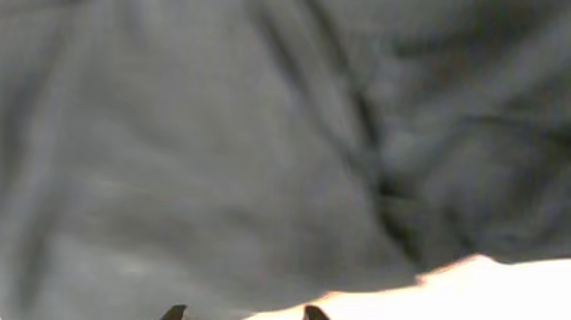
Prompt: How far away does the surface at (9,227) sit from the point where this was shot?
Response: About 19.3 centimetres.

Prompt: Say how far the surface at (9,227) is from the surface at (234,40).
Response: Roughly 12.8 centimetres in a straight line.

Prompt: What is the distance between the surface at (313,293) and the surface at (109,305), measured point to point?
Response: My estimate is 9.8 centimetres.

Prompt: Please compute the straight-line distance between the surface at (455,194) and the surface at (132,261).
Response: My estimate is 15.6 centimetres.

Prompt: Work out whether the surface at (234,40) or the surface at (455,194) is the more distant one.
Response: The surface at (455,194).

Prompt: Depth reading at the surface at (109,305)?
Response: That's 20.8 centimetres.

